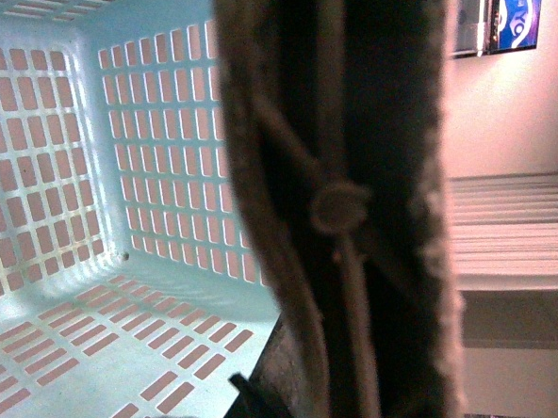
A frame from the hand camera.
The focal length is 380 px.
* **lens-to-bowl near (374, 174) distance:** No bowl visible
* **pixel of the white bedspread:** Can't see any white bedspread
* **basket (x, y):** (156, 128)
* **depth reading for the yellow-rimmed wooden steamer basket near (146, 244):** No yellow-rimmed wooden steamer basket in view
